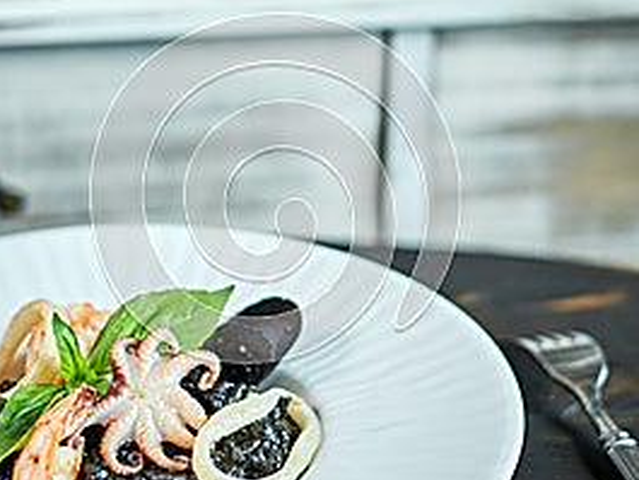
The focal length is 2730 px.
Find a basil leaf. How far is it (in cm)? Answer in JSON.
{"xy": [162, 314], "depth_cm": 106.2}
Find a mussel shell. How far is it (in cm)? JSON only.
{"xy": [256, 338], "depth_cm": 108.6}
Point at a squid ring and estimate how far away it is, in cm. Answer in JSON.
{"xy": [237, 423], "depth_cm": 103.2}
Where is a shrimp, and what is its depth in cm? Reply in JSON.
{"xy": [51, 464], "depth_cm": 99.0}
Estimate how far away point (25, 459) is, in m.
0.99
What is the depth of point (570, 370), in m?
1.14
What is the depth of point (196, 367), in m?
1.06
